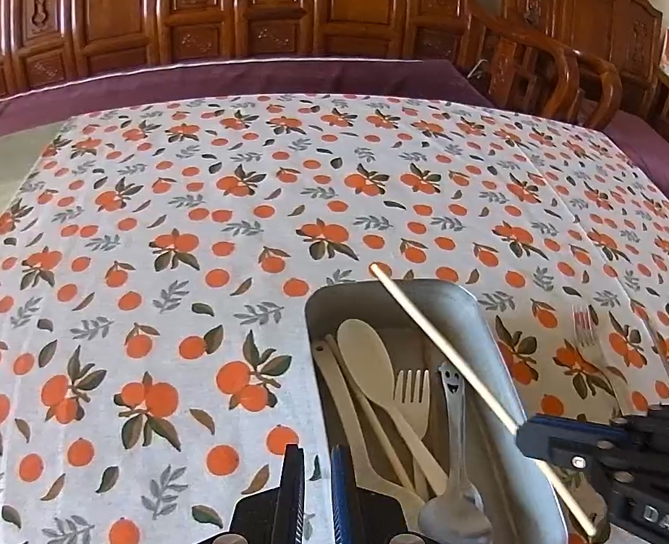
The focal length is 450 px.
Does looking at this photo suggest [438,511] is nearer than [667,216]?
Yes

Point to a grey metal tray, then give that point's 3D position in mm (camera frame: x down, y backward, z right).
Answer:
[527,503], at (135, -226, 120)

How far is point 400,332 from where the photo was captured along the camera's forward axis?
1.109 feet

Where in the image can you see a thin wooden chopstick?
(436,334)

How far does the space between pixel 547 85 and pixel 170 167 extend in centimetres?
82.3

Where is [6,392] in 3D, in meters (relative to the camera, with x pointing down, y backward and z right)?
(0.082, -0.268, -0.255)

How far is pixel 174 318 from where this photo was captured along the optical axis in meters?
0.34

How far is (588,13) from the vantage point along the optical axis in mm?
1174

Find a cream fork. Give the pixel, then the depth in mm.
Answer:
(412, 387), 287 mm

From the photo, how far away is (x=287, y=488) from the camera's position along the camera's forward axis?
0.09 metres

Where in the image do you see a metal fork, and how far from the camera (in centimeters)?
[588,334], 36.3 centimeters

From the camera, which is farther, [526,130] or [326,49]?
[326,49]

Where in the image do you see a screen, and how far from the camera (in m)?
[247,1], 1.096 m

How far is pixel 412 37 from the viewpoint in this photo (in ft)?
3.97

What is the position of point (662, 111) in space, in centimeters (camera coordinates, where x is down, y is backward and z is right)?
(-66.4, -126.6, 121.7)

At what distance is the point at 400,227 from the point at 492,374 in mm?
202

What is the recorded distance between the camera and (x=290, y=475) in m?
0.10

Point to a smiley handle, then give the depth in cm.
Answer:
[453,435], 27.3 cm

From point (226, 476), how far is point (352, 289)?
0.15m

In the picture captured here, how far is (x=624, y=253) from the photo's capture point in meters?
0.47

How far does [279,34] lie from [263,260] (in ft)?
3.42

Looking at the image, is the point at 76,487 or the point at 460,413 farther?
the point at 460,413

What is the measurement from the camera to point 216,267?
378 mm
